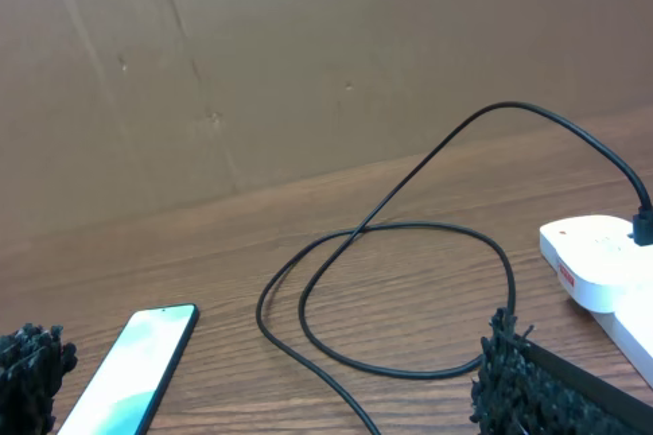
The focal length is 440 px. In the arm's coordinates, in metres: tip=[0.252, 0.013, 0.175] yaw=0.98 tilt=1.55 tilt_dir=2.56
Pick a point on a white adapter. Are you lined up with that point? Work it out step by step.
White adapter: pixel (638, 284)
Spot straight below the gripper: below the picture
Offset right in the picture ~ 0.182 m
Offset up in the picture ~ 0.139 m
Picture right, in the arm's axes = (cos(yaw), sin(yaw)) = (cos(0.98), sin(0.98)) = (0.557, 0.830)
Picture up, in the arm's axes = (-sin(yaw), cos(yaw)) = (-0.830, 0.557)
Move = offset right * picture right + offset up * picture up = 0.182 * (0.557, 0.830) + 0.139 * (-0.830, 0.557) = (-0.014, 0.228) m
Goal = tip + move = (0.252, 0.013) + (-0.014, 0.228) = (0.238, 0.241) m
Length of the move = sqrt((-0.014)**2 + 0.228**2) = 0.228 m
Lined up (within 0.02 m)? 0.228 >= 0.02, so no
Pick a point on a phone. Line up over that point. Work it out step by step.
Phone: pixel (121, 396)
Spot straight below the gripper: below the picture
Offset right in the picture ~ -0.183 m
Offset up in the picture ~ 0.172 m
Picture right, in the arm's axes = (cos(yaw), sin(yaw)) = (cos(0.98), sin(0.98)) = (0.557, 0.830)
Picture up, in the arm's axes = (-sin(yaw), cos(yaw)) = (-0.830, 0.557)
Move = offset right * picture right + offset up * picture up = -0.183 * (0.557, 0.830) + 0.172 * (-0.830, 0.557) = (-0.245, -0.056) m
Goal = tip + move = (0.252, 0.013) + (-0.245, -0.056) = (0.007, -0.043) m
Length of the move = sqrt((-0.245)**2 + (-0.056)**2) = 0.251 m
Lined up before moving (within 0.02 m)? 0.251 >= 0.02, so no
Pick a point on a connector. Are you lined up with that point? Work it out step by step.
Connector: pixel (648, 221)
Spot straight below the gripper: below the picture
Offset right in the picture ~ 0.197 m
Offset up in the picture ~ 0.156 m
Picture right, in the arm's axes = (cos(yaw), sin(yaw)) = (cos(0.98), sin(0.98)) = (0.557, 0.830)
Picture up, in the arm's axes = (-sin(yaw), cos(yaw)) = (-0.830, 0.557)
Move = offset right * picture right + offset up * picture up = 0.197 * (0.557, 0.830) + 0.156 * (-0.830, 0.557) = (-0.020, 0.250) m
Goal = tip + move = (0.252, 0.013) + (-0.020, 0.250) = (0.232, 0.263) m
Length of the move = sqrt((-0.020)**2 + 0.250**2) = 0.251 m
Lined up (within 0.02 m)? 0.251 >= 0.02, so no
